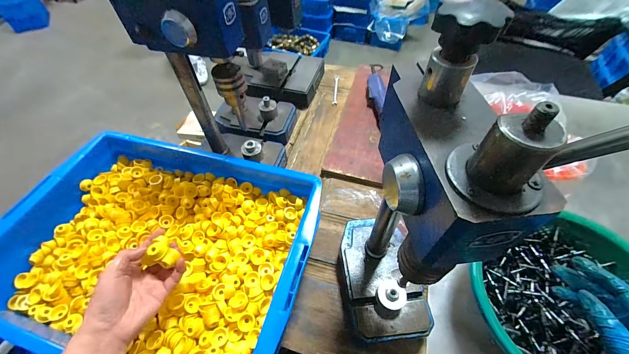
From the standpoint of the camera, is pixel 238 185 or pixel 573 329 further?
pixel 238 185

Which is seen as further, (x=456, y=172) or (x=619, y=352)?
(x=619, y=352)

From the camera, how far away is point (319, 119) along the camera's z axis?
0.734 meters

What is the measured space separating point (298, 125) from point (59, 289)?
1.878 feet

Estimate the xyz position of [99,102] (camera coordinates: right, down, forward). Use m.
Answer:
(-1.250, -0.432, 1.561)

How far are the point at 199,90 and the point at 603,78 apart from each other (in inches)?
76.42

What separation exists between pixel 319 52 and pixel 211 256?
1709mm

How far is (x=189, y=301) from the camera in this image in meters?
0.406

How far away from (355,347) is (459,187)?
0.367 meters

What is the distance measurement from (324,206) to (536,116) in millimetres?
472

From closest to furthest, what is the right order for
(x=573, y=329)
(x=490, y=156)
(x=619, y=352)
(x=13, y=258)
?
(x=490, y=156), (x=619, y=352), (x=573, y=329), (x=13, y=258)

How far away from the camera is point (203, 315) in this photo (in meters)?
0.391

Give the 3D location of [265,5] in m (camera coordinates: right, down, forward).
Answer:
(-0.089, -0.309, 0.482)

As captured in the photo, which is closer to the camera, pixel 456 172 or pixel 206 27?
pixel 456 172

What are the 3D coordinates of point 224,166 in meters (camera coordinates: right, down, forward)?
(-0.175, -0.021, 0.523)

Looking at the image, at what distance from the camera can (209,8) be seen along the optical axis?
0.338 meters

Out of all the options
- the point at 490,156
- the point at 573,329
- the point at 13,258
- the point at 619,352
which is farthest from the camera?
the point at 13,258

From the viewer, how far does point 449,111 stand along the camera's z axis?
20.8cm

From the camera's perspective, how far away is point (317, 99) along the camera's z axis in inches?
30.95

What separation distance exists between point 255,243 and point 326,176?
23.4 cm

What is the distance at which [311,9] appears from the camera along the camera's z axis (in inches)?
77.22

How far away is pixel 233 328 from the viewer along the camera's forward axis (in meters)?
0.393

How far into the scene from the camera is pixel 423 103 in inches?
8.34
